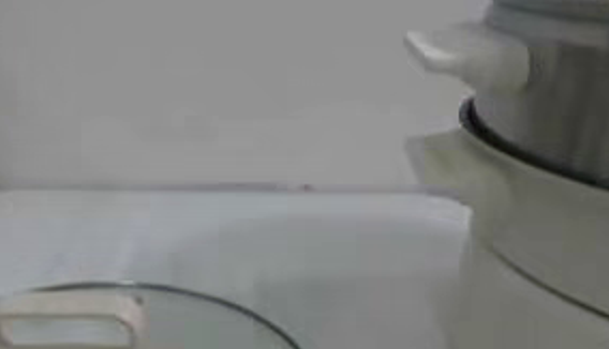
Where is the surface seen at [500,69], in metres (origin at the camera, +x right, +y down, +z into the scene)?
(0.087, -0.046, 0.333)

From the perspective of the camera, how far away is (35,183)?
2.302 ft

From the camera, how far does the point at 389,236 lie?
623mm

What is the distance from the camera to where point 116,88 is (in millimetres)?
678

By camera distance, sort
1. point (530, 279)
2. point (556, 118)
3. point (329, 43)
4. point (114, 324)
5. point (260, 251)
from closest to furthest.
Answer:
point (556, 118), point (530, 279), point (114, 324), point (260, 251), point (329, 43)

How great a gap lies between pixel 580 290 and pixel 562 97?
0.084 meters

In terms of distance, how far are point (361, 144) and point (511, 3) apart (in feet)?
1.235

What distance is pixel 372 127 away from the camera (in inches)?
27.67

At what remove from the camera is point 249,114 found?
69.2cm

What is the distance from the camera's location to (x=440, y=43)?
0.351 m

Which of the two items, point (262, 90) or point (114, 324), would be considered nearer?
point (114, 324)

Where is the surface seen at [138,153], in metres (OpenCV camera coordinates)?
(-0.168, -0.021, 0.699)

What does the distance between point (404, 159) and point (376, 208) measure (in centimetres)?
6.4

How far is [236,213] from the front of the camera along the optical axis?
2.160 feet

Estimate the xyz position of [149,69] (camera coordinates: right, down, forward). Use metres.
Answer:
(-0.150, -0.100, 0.674)

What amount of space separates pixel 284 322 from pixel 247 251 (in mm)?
116

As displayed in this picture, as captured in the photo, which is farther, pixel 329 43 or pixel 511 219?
pixel 329 43

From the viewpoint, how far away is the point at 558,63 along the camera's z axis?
0.313 m

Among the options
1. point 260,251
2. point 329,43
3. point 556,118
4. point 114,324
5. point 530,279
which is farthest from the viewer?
point 329,43

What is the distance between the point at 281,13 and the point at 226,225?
202mm

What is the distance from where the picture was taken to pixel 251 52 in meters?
0.674

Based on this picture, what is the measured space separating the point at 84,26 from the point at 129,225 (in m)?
0.195
